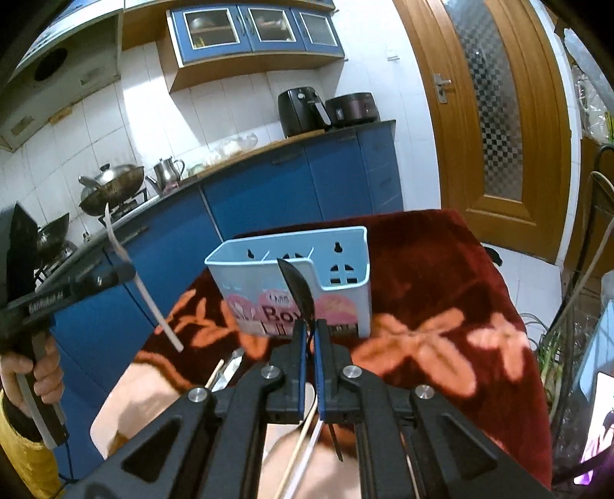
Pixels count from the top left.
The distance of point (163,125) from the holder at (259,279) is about 119.3cm.
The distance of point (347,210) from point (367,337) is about 100.6cm.
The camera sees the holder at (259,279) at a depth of 24.9cm.
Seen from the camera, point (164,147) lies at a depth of 92.9cm.
